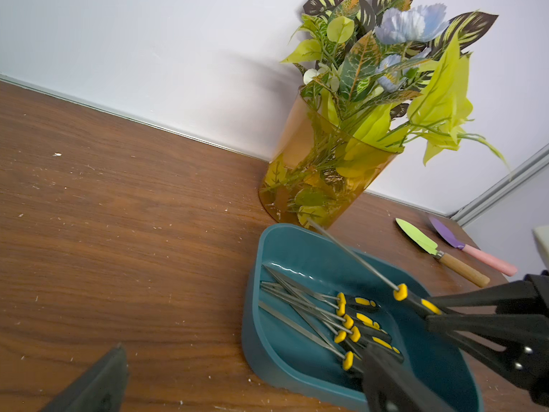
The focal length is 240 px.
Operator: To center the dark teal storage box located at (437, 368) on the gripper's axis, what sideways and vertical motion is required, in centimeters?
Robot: Right by 22.1 centimeters, then down by 17.6 centimeters.
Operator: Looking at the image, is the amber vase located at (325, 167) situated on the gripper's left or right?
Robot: Right.
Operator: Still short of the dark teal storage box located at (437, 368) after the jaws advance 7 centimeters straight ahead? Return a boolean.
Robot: True
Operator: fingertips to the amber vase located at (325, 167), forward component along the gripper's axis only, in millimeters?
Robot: 262 millimeters.
